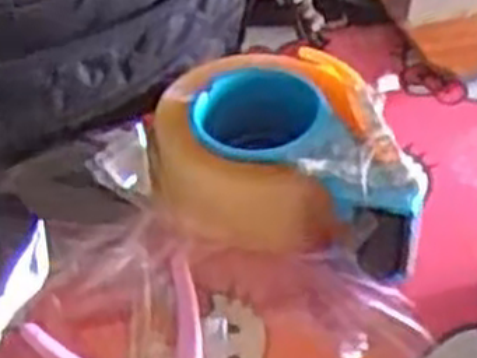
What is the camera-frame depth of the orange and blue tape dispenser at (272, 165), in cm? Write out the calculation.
Opposite edges: (150, 174), (427, 175)
Actual size across the view: about 16.4 cm
Apparent size = sqrt((427 - 150)^2 + (175 - 174)^2) = 277 px
Focal length: about 1090 px
Depth = focal length * actual size / apparent size = 1090 * 16.4 / 277 = 64.5 cm
